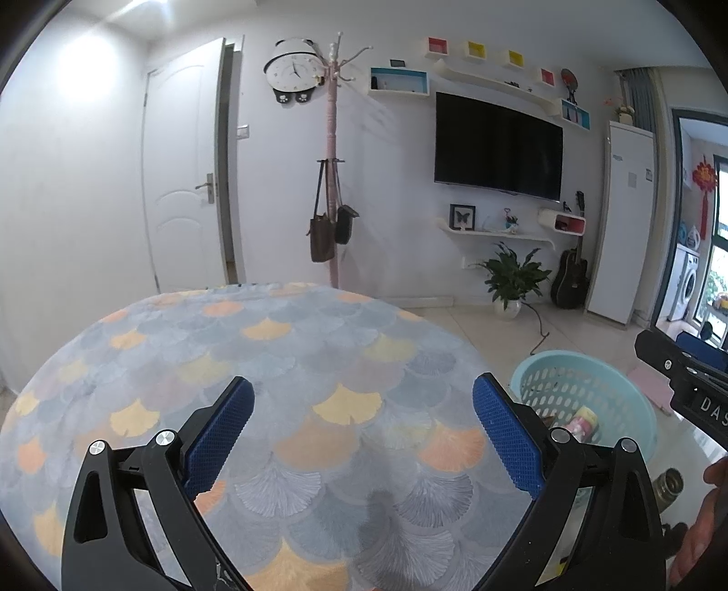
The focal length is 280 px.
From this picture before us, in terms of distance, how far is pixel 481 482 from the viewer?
0.147 metres

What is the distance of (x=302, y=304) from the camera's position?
1.214ft

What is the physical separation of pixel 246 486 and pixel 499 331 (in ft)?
5.832

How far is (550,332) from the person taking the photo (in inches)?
63.20

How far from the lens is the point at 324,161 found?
4.396 feet

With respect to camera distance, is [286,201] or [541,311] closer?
[286,201]

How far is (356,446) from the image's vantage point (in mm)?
180

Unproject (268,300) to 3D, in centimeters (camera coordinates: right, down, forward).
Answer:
(-13.3, -0.2, 37.8)

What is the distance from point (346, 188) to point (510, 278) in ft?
3.804

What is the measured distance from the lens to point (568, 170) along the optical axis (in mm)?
1551

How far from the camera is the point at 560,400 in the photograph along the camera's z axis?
38.9 cm

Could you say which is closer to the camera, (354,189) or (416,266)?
(354,189)

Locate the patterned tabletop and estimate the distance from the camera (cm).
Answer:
(282,355), 27.1 cm

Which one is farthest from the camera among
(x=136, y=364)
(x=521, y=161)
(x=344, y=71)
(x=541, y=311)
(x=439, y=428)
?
(x=541, y=311)

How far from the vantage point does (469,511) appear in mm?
129

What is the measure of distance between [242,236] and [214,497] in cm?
179.9

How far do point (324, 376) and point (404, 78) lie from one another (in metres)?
1.801

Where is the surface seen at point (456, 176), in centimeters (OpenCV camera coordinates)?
(58.1, -77.7, 155.0)
